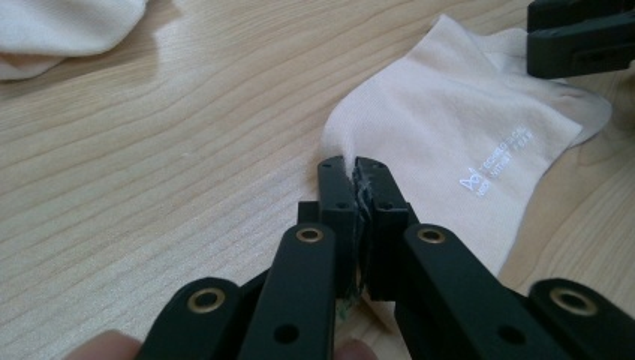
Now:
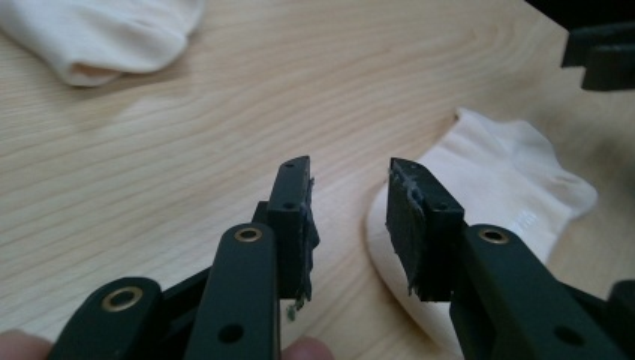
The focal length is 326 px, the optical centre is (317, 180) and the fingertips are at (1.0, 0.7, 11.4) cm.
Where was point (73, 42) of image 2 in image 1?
out of view
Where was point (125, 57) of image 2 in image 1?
[62, 37]
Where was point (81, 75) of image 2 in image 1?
[5, 66]
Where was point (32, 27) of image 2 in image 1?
out of view
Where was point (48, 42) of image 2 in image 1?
out of view
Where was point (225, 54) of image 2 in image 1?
[201, 20]
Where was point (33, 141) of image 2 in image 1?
out of view
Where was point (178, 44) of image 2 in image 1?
[133, 12]
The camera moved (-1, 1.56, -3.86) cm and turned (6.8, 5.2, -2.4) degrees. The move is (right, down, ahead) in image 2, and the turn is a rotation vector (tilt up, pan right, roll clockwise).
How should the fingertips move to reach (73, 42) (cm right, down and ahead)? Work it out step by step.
Same point in image 1: out of view, so can't triangulate
Estimated depth ≈ 13.7 cm
Right of the camera = (x - centre x) · depth / focal length = (73 - 317) · 13.7 / 326 = -10.3 cm
Down from the camera = (y - centre y) · depth / focal length = (42 - 180) · 13.7 / 326 = -5.8 cm
From the fingertips = (right, down, depth) - fingertips = (-10.3, -5.8, 13.7) - (1.0, 0.7, 11.4) = (-11.3, -6.5, 2.3) cm
Would the fingertips close on that exact spot? no
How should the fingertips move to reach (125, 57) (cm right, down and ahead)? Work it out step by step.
Same point in image 1: (62, 37)
Lens distortion: small
With the camera's turn undone = (62, 37) rotated by (-6.8, -5.2, 2.4) degrees = (30, 61)
Shift in x = 30 - 125 = -95 px
Pixels from centre = 30 - 317 = -287 px
Depth = (focal length · move right - pixels from centre · move ahead) / shift = (326 · (-1) - (-287) · (-3.86)) / (-95) = (-326 - 1107.82) / (-95) = -1433.82 / (-95) = 15.1 cm
Right of the camera ≈ -9.0 cm
Down from the camera ≈ -5.8 cm
From the fingertips = (right, down, depth) - fingertips = (-9.0, -5.8, 15.1) - (1.0, 0.7, 11.4) = (-10.0, -6.5, 3.7) cm
Would the fingertips close on that exact spot? no
